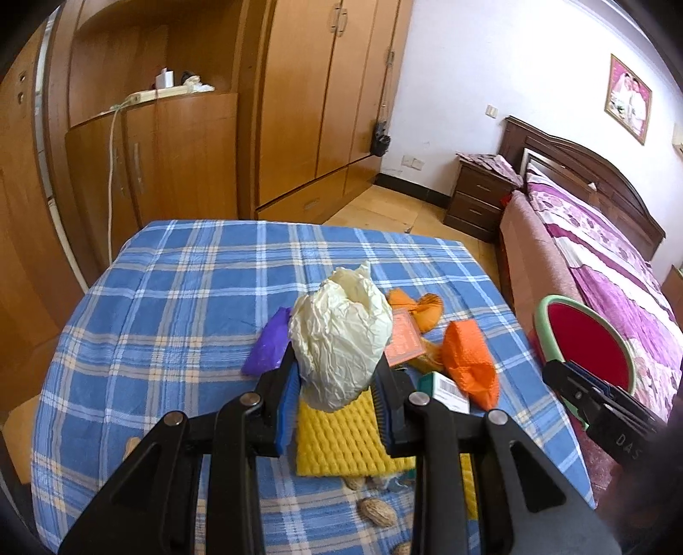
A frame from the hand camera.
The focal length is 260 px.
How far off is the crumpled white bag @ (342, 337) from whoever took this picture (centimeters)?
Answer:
about 9.5 centimeters
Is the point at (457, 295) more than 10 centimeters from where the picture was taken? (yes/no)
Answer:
yes
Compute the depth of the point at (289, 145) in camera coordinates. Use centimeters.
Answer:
about 85.0 centimeters
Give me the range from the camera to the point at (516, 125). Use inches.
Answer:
about 54.6 inches
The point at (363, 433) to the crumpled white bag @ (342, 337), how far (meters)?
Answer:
about 0.088 meters
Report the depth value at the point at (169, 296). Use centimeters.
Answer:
about 25.3 centimeters
